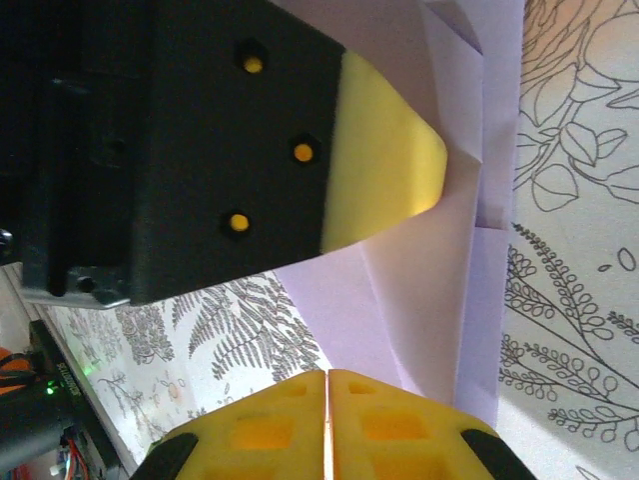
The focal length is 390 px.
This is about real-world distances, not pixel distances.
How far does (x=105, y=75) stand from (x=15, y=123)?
0.02 meters

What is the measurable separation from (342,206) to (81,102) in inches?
1.94

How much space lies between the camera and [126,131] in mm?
67

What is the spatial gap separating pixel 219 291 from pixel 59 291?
10.2 cm

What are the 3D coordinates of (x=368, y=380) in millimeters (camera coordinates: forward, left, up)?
(83, -10, -30)

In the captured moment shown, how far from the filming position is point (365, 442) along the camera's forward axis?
60mm

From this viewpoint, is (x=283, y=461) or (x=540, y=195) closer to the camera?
(x=283, y=461)

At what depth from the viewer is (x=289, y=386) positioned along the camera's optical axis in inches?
3.18

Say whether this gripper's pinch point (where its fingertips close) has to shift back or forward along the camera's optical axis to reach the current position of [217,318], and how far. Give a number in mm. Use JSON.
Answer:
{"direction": "forward", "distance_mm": 83}

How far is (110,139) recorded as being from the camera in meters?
0.07

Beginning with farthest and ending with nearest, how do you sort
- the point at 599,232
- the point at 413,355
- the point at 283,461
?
1. the point at 413,355
2. the point at 599,232
3. the point at 283,461

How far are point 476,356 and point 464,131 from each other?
56 millimetres

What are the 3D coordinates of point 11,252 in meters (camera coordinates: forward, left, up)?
(0.071, 0.057, -0.002)

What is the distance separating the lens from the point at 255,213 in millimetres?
67

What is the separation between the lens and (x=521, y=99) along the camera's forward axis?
8.3 centimetres

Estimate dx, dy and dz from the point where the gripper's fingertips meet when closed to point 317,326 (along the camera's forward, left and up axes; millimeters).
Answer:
(41, 3, 6)

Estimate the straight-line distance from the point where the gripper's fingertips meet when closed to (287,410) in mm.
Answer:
24

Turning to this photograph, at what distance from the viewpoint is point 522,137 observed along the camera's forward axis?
84 millimetres

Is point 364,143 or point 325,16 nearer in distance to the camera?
point 364,143

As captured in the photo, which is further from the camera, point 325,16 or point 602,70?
point 325,16

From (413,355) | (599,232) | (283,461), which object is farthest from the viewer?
(413,355)

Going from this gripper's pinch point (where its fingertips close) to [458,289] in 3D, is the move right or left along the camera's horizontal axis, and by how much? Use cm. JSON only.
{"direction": "right", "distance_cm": 3.3}

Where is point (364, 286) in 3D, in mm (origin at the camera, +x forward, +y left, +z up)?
(118, -13, -14)

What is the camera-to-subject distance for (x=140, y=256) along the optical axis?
0.215 ft

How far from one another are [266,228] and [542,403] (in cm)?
7.6

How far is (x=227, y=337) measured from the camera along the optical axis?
0.566 feet
